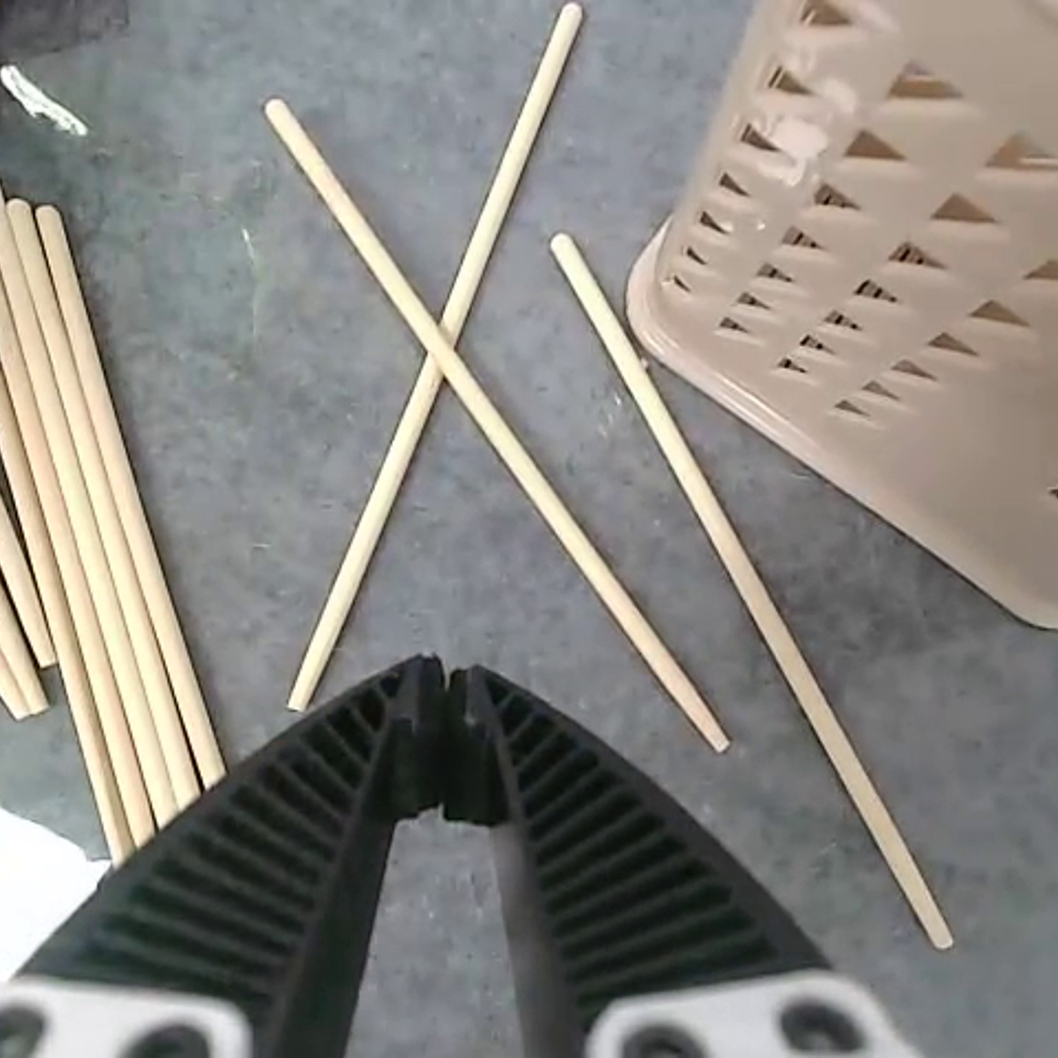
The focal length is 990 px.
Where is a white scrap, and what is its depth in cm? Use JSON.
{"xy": [5, 884], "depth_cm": 23.4}
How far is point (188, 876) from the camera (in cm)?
9.1
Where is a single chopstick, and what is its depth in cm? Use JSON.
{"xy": [746, 585], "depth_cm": 24.6}
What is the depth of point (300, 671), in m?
0.239
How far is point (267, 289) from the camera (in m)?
0.254
